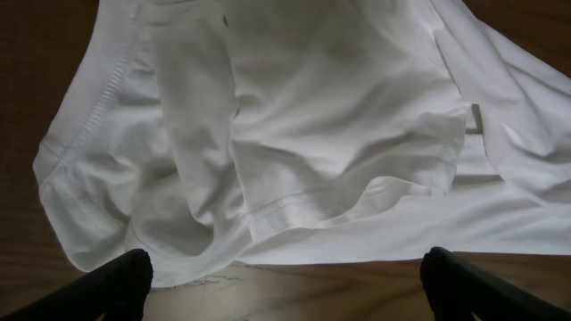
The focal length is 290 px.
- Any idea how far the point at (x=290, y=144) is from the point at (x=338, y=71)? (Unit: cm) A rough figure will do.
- approx. 6 cm
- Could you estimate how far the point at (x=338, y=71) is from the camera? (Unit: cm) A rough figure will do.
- approx. 20 cm
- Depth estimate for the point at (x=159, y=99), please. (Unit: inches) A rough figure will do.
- approx. 7 in
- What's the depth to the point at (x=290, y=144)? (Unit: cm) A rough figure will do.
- approx. 20 cm
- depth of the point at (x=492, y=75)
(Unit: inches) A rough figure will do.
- approx. 8 in
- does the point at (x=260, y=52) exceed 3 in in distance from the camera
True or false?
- true
